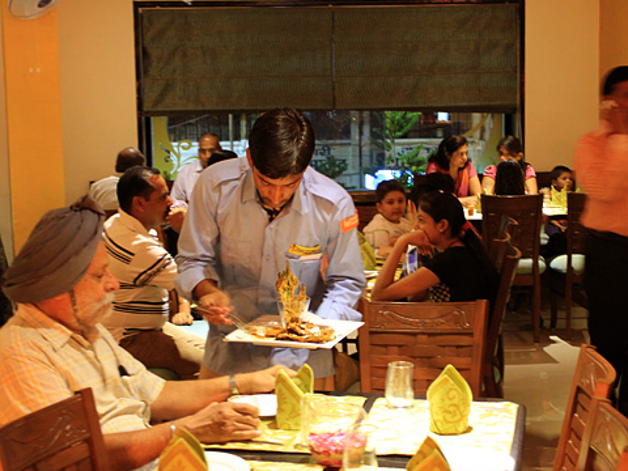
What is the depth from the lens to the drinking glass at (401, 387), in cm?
240.4
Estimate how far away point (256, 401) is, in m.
2.458
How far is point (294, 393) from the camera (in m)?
2.303
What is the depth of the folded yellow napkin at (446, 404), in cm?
225.2
